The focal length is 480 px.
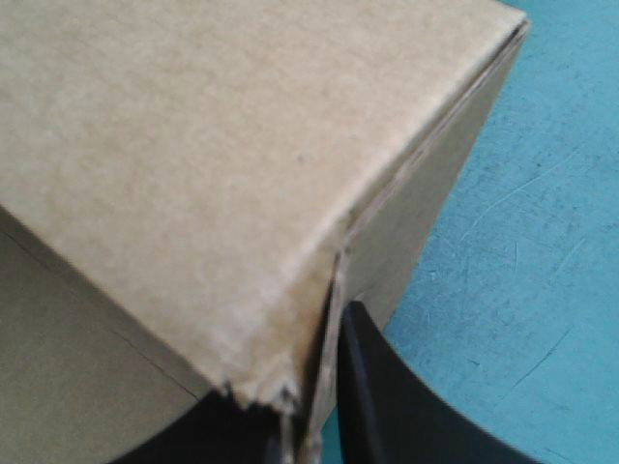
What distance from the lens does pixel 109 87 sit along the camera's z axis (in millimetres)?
98

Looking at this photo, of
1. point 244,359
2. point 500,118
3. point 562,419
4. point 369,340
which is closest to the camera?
point 244,359

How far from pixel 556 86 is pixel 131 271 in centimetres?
29.8

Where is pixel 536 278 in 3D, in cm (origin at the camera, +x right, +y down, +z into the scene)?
(12.1, 3.7, 25.5)

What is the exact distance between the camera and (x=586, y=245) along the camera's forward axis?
0.260 meters

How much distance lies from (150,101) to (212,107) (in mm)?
12

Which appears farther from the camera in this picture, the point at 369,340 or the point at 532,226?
the point at 532,226

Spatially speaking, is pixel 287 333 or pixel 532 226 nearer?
pixel 287 333

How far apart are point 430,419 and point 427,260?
0.650 feet

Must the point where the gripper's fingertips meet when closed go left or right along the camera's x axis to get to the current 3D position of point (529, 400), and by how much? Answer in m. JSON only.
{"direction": "right", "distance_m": 0.106}

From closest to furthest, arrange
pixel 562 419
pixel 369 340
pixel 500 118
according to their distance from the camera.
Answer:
pixel 369 340, pixel 562 419, pixel 500 118

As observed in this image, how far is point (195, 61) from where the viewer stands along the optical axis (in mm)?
103

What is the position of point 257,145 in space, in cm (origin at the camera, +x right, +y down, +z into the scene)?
(-1.0, -1.2, 9.2)

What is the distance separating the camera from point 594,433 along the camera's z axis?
8.92 inches

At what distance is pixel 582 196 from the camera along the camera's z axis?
0.886ft

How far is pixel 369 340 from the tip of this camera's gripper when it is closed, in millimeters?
29

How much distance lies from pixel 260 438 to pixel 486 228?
0.229 meters

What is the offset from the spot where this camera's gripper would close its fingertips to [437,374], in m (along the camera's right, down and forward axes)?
(0.063, 0.051, 0.119)

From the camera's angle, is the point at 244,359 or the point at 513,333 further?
the point at 513,333

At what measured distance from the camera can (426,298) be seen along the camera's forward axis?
0.256m

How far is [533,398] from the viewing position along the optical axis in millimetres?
234

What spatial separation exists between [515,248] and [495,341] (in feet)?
0.170

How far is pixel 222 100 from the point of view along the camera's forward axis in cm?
9.8

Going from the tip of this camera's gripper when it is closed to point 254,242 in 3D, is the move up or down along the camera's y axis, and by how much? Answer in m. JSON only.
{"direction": "up", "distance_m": 0.027}

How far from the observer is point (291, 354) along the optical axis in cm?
8.1

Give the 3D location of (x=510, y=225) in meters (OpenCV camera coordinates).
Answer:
(0.112, 0.009, 0.267)

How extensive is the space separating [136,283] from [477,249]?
0.730 ft
